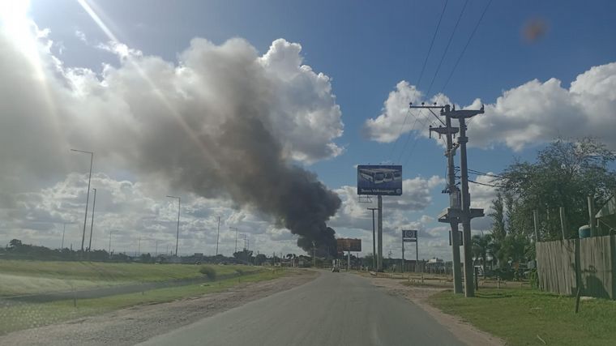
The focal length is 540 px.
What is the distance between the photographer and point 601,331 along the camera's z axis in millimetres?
12633

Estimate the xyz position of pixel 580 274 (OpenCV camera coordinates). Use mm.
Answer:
(10553, 3920, 20875)

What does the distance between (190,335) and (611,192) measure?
25880mm

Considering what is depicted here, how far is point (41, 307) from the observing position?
20.4 meters

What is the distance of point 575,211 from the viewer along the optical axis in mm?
29734

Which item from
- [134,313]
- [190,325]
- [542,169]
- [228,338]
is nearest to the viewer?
[228,338]

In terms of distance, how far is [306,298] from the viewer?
85.7ft

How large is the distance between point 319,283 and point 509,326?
30.4 metres

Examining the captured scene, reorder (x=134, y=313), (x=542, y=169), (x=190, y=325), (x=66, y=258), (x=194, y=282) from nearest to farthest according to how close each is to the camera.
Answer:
(x=190, y=325) → (x=134, y=313) → (x=542, y=169) → (x=194, y=282) → (x=66, y=258)

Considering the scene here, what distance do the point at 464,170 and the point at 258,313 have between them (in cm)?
1348

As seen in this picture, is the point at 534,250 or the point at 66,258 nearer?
the point at 534,250

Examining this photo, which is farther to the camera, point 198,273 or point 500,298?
point 198,273

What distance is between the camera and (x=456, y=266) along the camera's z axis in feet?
93.3

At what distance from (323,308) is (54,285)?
1785cm

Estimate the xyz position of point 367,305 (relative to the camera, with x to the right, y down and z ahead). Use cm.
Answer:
(243, 543, 2205)

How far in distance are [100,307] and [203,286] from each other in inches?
751

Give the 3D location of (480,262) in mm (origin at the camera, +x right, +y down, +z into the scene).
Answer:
(19583, 10229, 61344)

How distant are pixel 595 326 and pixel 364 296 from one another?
15822 millimetres

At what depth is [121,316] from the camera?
1778cm

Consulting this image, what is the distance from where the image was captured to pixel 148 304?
23.2 metres

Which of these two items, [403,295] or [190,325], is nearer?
[190,325]

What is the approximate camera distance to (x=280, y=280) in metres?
51.8

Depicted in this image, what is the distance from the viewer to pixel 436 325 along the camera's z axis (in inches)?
625
